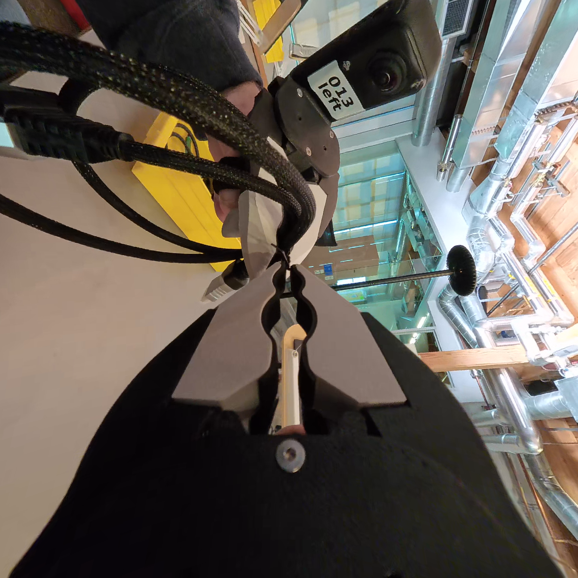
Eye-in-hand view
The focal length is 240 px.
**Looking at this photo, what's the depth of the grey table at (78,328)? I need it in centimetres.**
26.4

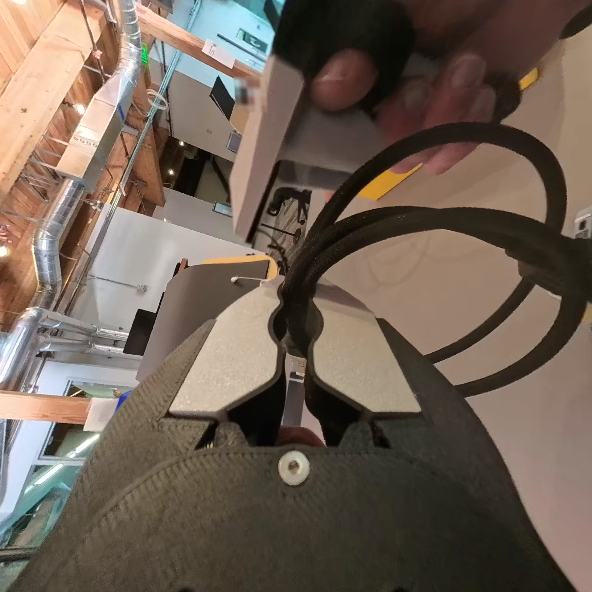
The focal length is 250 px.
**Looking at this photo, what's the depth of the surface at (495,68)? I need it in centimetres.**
12.0

